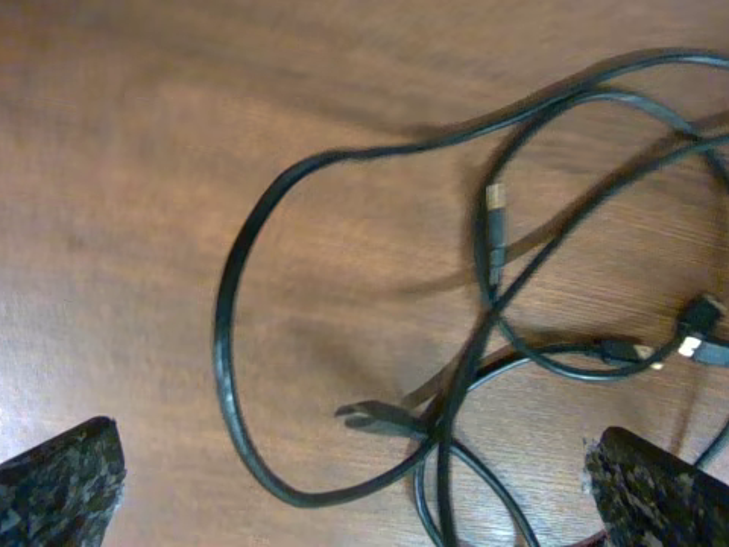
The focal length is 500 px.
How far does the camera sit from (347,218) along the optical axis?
241mm

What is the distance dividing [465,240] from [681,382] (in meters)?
0.149

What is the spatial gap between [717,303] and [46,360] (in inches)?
13.55

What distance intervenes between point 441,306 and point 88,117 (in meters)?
0.187

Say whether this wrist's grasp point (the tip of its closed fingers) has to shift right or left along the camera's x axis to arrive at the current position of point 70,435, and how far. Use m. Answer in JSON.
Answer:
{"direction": "left", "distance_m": 0.048}

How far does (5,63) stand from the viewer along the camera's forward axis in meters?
0.217

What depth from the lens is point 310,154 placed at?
0.238 m

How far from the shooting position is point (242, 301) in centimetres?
23.5

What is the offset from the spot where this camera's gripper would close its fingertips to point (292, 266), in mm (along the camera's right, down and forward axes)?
(-35, -37, 143)

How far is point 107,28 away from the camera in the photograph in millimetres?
223

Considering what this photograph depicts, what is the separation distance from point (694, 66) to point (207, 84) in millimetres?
258

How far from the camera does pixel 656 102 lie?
10.37 inches

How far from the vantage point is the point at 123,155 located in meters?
0.225

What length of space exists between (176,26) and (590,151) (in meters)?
0.214

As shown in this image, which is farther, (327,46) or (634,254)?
(634,254)

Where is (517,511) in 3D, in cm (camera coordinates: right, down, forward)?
(8.0, 12.5, 25.8)

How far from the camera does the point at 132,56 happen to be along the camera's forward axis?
225 mm

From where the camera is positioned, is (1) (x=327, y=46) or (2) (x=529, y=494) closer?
(1) (x=327, y=46)

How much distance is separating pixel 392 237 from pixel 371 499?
0.132 m

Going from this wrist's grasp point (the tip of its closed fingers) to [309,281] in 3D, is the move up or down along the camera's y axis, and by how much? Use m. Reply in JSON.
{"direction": "up", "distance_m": 0.030}

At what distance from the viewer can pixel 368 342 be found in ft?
0.803

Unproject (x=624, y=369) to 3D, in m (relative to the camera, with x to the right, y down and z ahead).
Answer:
(0.136, 0.050, 0.255)

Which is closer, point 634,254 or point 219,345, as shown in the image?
point 219,345

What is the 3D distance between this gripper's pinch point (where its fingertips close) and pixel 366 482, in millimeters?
167

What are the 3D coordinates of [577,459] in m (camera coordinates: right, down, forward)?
(0.115, 0.101, 0.264)
